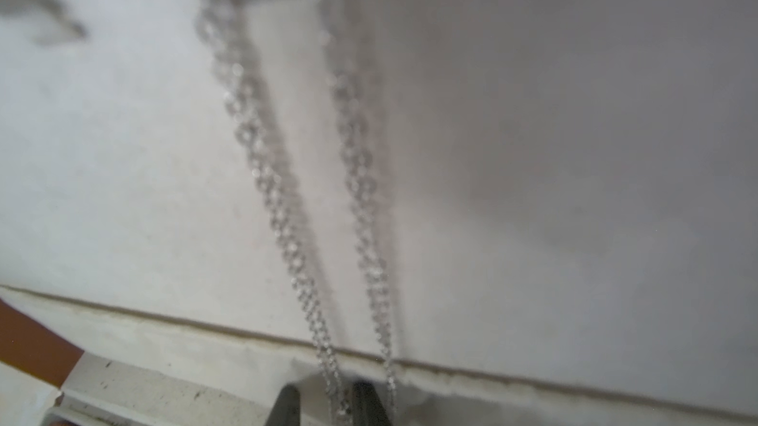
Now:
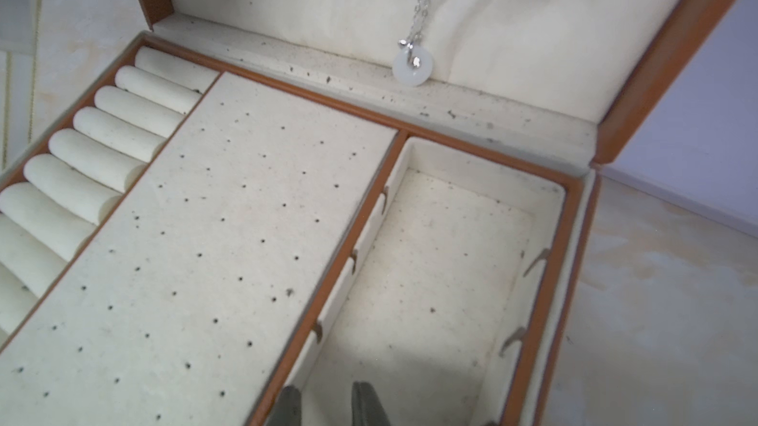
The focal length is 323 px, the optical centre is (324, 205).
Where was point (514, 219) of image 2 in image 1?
out of view
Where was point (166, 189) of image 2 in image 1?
out of view
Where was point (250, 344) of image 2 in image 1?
out of view
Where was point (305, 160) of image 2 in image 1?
out of view
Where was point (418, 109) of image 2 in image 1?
out of view
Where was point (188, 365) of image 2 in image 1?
out of view
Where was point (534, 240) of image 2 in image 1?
out of view
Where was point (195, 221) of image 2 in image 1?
out of view
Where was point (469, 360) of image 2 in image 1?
out of view
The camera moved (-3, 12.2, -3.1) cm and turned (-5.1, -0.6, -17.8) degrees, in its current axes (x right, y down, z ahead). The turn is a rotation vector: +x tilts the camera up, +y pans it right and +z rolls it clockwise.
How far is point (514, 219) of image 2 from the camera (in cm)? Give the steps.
Match in image 1: out of view, so can't triangulate
Depth ~ 12.6 cm
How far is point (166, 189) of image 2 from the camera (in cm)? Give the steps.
Match in image 1: out of view, so can't triangulate
Depth ~ 13.6 cm
